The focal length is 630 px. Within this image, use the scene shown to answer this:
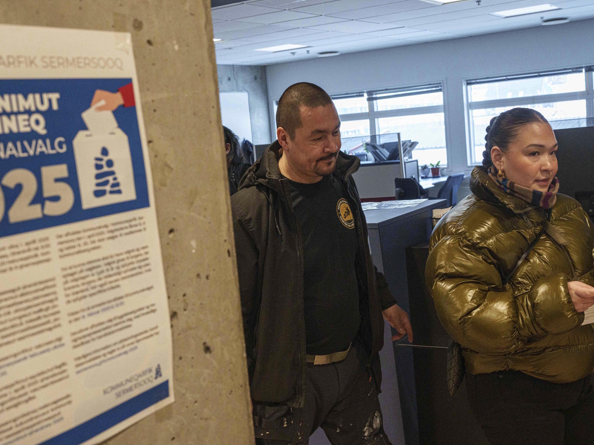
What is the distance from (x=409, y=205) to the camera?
9.17ft

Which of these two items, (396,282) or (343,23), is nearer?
(396,282)

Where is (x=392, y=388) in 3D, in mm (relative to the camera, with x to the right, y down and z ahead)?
(377, 659, 2491)

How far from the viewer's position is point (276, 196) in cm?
189

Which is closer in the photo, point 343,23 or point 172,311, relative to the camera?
point 172,311

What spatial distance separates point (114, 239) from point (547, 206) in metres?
1.47

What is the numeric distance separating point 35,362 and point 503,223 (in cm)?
145

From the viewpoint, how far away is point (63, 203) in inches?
21.9

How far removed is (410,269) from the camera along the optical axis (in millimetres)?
2532

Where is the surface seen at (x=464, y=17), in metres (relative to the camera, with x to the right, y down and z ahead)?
(2.00, -2.45, 7.58)

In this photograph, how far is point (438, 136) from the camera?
34.7 feet

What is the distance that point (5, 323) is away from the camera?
516 mm

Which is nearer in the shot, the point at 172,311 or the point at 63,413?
the point at 63,413

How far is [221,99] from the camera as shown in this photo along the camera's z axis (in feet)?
35.8

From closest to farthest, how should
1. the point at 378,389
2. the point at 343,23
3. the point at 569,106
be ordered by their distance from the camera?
the point at 378,389 → the point at 343,23 → the point at 569,106

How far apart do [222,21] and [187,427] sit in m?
6.00

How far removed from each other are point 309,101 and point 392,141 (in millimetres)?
5993

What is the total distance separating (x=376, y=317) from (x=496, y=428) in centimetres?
50

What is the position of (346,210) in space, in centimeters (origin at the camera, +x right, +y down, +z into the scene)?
(16, -4, 206)

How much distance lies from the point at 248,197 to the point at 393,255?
0.79m

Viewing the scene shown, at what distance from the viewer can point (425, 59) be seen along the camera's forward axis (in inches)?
401

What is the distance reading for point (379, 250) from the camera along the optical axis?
7.80 feet

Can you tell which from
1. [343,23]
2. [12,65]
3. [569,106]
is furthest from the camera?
[569,106]
